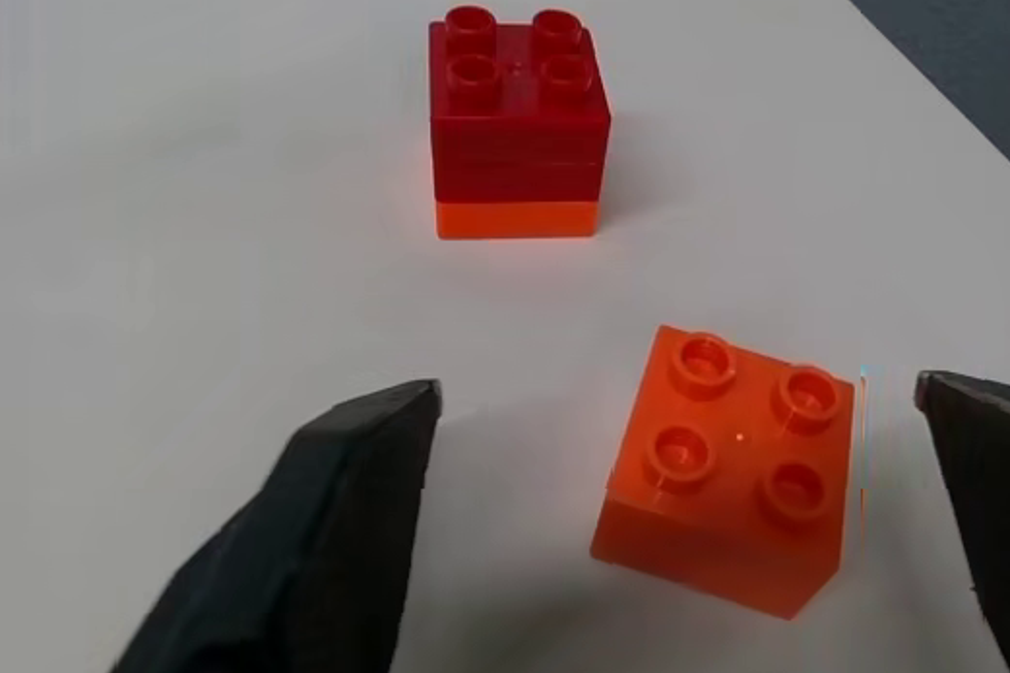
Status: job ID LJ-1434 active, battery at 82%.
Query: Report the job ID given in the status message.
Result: The job ID is LJ-1434.
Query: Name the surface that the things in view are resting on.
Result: A smooth white tabletop
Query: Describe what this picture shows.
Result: Two black gripper fingers reach around an orange four-stud toy block, with a stack of red and orange blocks farther back on a pale surface.
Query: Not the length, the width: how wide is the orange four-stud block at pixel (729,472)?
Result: Roughly 3.1 cm
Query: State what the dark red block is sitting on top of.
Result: The dark red block is on top of an orange piece.
